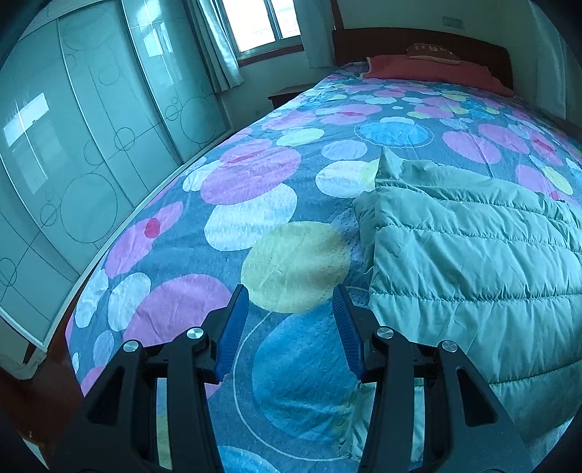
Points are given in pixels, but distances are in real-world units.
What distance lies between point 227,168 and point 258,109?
1.990m

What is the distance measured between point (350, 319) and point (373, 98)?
765 millimetres

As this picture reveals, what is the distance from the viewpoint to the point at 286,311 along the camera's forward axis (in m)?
0.179

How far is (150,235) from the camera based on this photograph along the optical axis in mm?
304

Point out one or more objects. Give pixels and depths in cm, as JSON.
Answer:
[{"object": "bedspread", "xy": [276, 203], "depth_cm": 28.0}, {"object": "jacket", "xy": [473, 254], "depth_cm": 11.3}]

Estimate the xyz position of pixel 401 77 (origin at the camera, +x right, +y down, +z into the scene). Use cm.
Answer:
(62.7, -90.4, 93.8)

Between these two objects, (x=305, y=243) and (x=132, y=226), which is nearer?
(x=305, y=243)

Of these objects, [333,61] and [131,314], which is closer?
[131,314]

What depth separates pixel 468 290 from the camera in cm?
10.2

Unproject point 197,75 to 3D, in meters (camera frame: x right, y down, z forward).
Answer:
(-0.934, -1.595, 1.678)

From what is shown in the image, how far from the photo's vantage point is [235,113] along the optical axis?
2128 millimetres

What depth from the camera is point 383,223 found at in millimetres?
158

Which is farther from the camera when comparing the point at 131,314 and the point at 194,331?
the point at 131,314

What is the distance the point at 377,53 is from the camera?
115.4 cm

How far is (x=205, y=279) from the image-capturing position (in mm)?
220

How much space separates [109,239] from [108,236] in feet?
0.089

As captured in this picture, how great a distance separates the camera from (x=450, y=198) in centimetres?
16.4

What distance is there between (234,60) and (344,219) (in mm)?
2255
